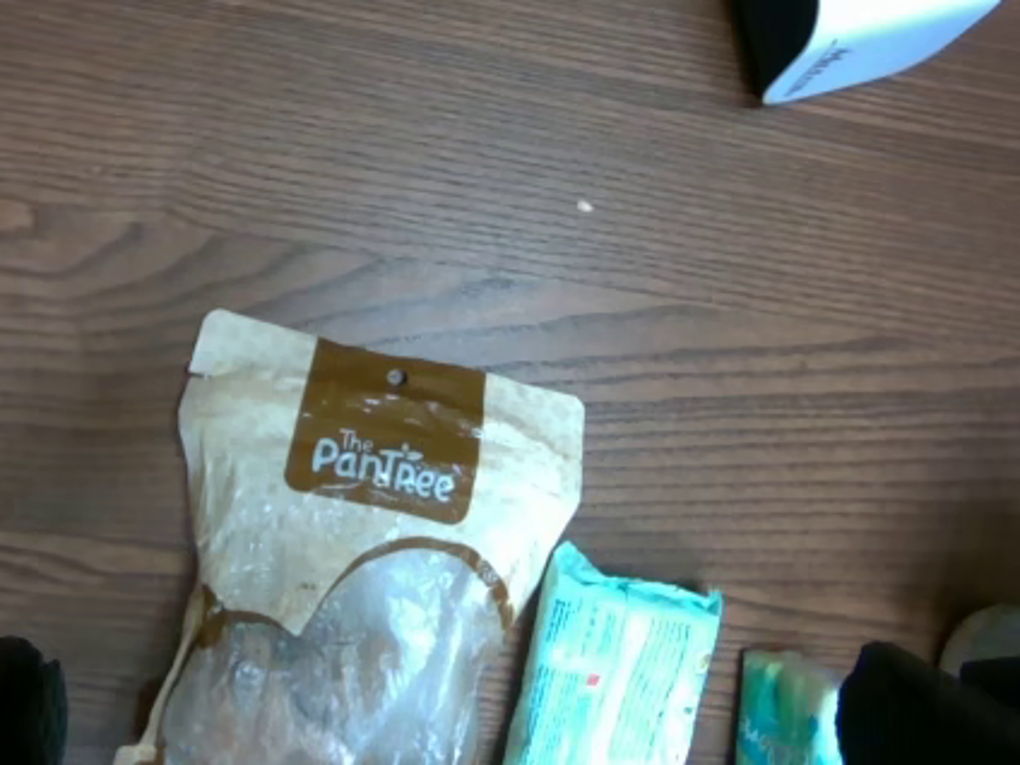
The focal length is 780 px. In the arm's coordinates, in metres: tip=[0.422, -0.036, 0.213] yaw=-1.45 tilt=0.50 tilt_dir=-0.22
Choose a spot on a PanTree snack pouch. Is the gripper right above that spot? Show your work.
PanTree snack pouch: pixel (388, 467)
Where the gripper would land: (326, 510)
Error right in the image ~ 0.023 m
Error up in the image ~ 0.015 m
Image right, in the arm's axes = (cos(yaw), sin(yaw)) = (cos(-1.45), sin(-1.45)) = (0.121, -0.993)
Image up, in the arm's axes = (-sin(yaw), cos(yaw)) = (0.993, 0.121)
Move = error right * image right + error up * image up = 0.023 * (0.121, -0.993) + 0.015 * (0.993, 0.121) = (0.018, -0.021) m
Target = tip + move = (0.422, -0.036) + (0.018, -0.021) = (0.440, -0.057) m
Length of the move = sqrt(0.018**2 + (-0.021)**2) = 0.028 m
Lined up (within 0.02 m)? 0.028 >= 0.02, so no
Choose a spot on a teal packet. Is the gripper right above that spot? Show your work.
Teal packet: pixel (624, 641)
Where the gripper would land: (326, 510)
Error right in the image ~ 0.117 m
Error up in the image ~ -0.052 m
Image right, in the arm's axes = (cos(yaw), sin(yaw)) = (cos(-1.45), sin(-1.45)) = (0.121, -0.993)
Image up, in the arm's axes = (-sin(yaw), cos(yaw)) = (0.993, 0.121)
Move = error right * image right + error up * image up = 0.117 * (0.121, -0.993) + (-0.052) * (0.993, 0.121) = (-0.037, -0.122) m
Target = tip + move = (0.422, -0.036) + (-0.037, -0.122) = (0.385, -0.158) m
Length of the move = sqrt((-0.037)**2 + (-0.122)**2) = 0.127 m
Lined up (within 0.02 m)? 0.127 >= 0.02, so no
